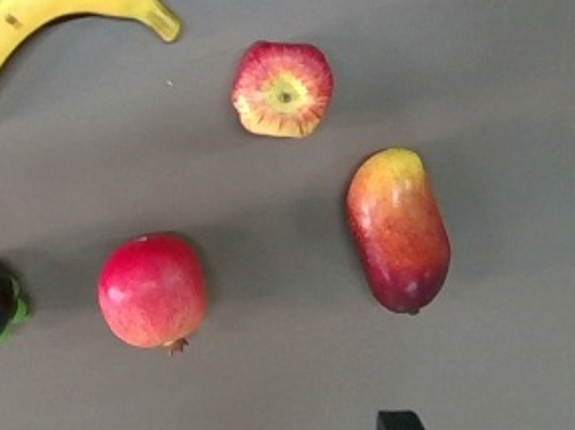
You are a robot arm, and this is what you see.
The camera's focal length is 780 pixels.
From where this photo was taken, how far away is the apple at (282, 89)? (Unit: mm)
502 millimetres
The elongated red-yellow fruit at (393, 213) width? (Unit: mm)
61 millimetres
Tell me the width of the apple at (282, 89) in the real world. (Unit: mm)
62 millimetres
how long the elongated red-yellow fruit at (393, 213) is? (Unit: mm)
115 millimetres
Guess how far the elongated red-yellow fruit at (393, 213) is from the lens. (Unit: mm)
537 millimetres
